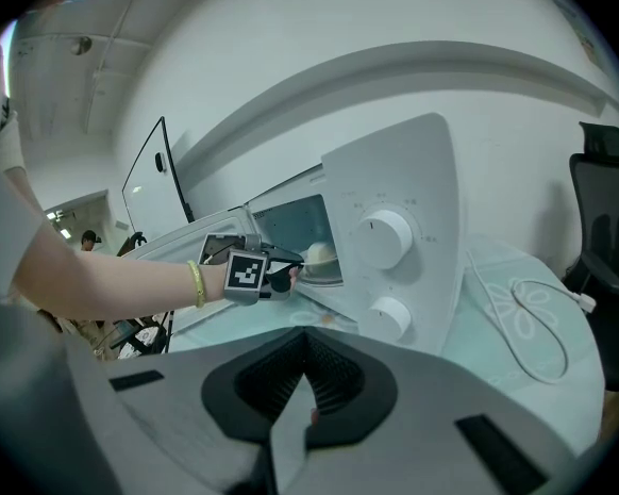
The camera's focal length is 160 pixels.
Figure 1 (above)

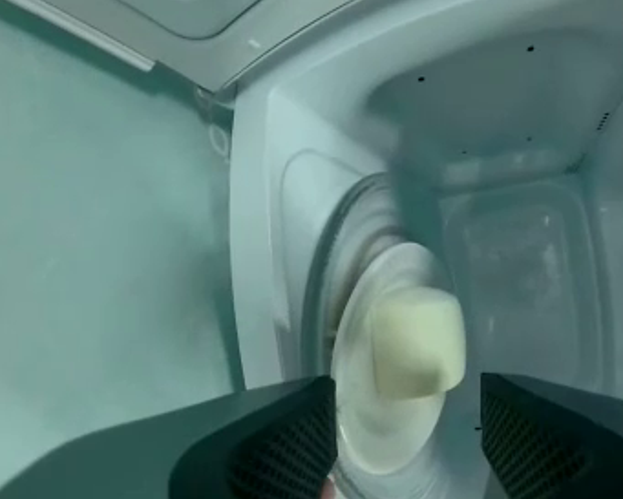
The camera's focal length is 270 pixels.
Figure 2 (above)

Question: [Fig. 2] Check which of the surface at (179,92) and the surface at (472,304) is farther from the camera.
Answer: the surface at (472,304)

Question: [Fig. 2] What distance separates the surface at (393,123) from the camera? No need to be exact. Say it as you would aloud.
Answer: sixteen centimetres

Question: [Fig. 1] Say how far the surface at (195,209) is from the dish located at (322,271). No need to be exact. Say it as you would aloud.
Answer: one hundred twenty-seven centimetres

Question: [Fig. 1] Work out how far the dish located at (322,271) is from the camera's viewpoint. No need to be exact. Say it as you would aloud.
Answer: thirty-six centimetres

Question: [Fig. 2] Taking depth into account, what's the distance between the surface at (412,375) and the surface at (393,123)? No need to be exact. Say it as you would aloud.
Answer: fifteen centimetres

